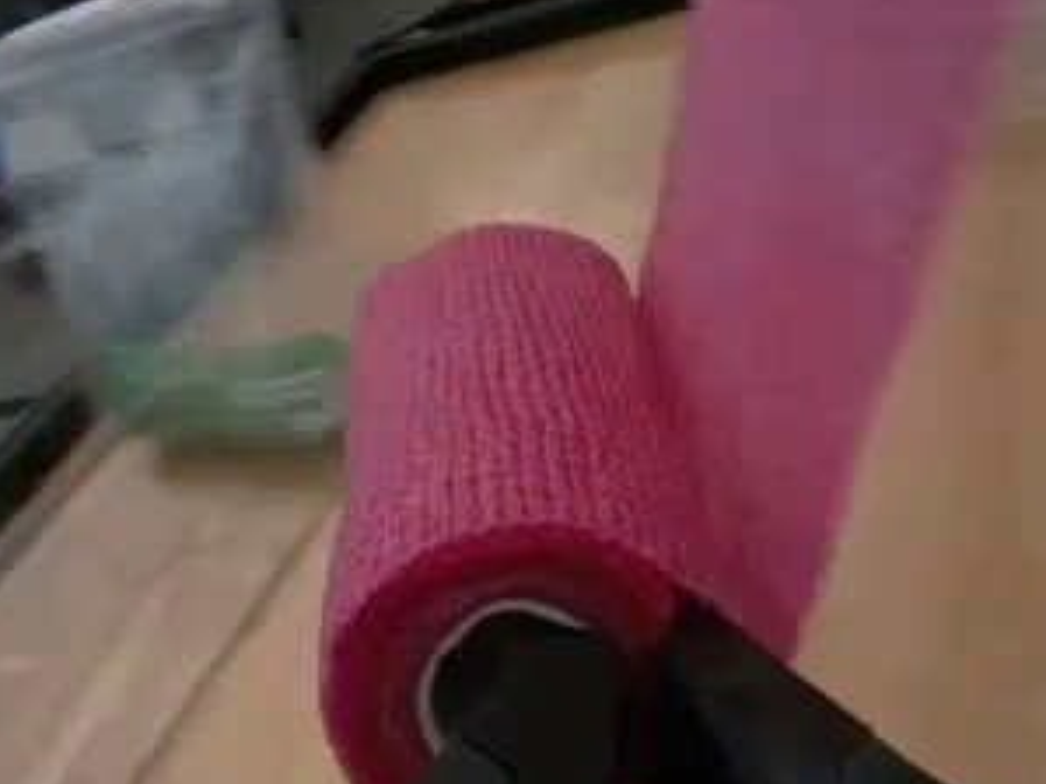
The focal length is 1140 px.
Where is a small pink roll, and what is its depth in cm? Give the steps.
Position in the image: (523, 491)
Endpoints: (346, 508), (698, 543)
Span in pixels = √((698 − 346)² + (543 − 508)²) = 354 px
Physical span ≈ 3.3 cm
Depth = focal length × physical span / span in pixels = 1140 × 3.3 / 354 = 10.6 cm
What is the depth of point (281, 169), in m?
0.369
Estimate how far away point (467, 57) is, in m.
0.693
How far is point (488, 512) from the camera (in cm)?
9.5
